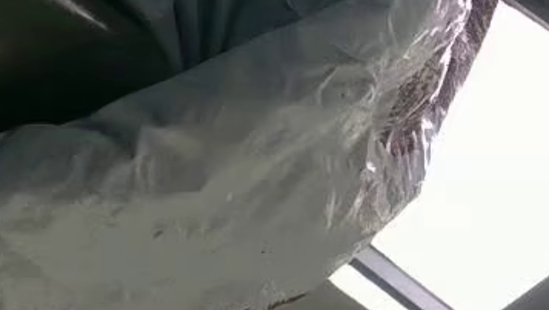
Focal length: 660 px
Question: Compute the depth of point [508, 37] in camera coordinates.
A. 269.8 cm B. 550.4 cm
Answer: A.

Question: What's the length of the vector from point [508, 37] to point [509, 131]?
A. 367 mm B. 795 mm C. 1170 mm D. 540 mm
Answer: A.

